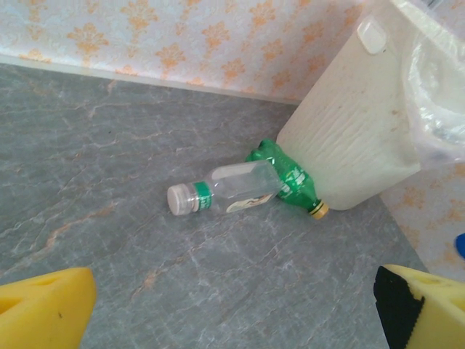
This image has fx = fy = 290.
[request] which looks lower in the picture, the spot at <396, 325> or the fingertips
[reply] The spot at <396, 325> is lower in the picture.
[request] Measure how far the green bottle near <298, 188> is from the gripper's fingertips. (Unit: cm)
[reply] Straight-line range from the fingertips to the green bottle near <298, 188>: 38.7 cm.
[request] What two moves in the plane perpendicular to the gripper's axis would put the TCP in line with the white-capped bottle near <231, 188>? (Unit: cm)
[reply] To center the white-capped bottle near <231, 188> on the tool axis, the gripper moves 0.2 cm left and 11.7 cm down.
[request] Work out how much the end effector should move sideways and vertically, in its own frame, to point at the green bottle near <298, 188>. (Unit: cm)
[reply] In gripper coordinates, pointing the fingers straight at the green bottle near <298, 188> calls for a shift of 10.6 cm right and 15.0 cm down.
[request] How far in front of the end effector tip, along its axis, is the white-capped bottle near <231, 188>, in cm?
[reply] The axial distance from the jaws to the white-capped bottle near <231, 188> is 27.9 cm.
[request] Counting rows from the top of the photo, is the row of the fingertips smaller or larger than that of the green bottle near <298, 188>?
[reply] The row number is larger for the fingertips.
